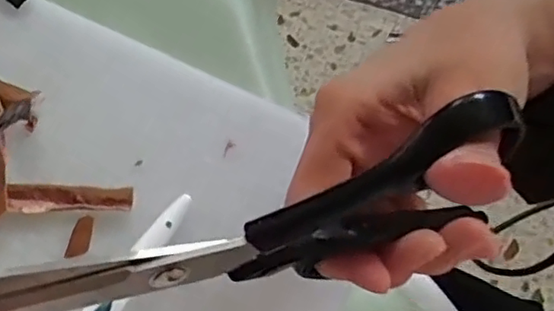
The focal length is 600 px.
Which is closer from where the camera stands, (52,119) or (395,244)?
(395,244)

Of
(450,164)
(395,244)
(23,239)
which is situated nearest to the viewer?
(450,164)

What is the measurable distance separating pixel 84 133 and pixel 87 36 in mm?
54

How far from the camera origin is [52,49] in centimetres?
30.2

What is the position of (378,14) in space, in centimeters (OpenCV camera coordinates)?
(18.1, -26.0, 112.7)

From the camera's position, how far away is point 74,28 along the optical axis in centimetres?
30.6

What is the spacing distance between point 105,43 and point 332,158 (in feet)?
0.505

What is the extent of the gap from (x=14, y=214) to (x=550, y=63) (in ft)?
0.813

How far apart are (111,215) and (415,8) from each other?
968 millimetres

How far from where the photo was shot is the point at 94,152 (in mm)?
294

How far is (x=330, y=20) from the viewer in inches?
43.86

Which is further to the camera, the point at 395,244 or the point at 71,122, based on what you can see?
the point at 71,122

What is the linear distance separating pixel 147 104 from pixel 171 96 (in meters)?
0.013

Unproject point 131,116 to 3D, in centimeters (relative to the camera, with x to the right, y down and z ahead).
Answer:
(-7.4, -1.9, 29.6)

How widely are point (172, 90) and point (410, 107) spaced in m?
0.133

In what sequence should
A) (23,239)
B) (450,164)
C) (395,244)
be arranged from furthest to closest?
(23,239)
(395,244)
(450,164)

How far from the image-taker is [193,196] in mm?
292

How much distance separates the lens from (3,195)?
27.7 cm

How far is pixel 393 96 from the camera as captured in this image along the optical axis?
8.28 inches

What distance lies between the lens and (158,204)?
0.291 meters

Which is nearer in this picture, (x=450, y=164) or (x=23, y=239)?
(x=450, y=164)

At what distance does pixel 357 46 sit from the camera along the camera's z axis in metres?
1.106

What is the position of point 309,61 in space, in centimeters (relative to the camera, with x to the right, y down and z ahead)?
(5.5, -16.9, 108.4)
